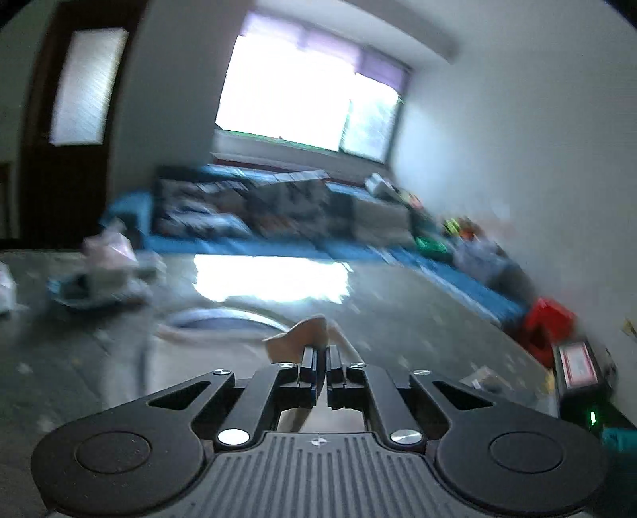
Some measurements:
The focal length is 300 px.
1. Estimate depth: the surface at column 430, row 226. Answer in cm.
261 cm
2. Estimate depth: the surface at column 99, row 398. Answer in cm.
23 cm
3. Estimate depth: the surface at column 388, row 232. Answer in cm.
245 cm
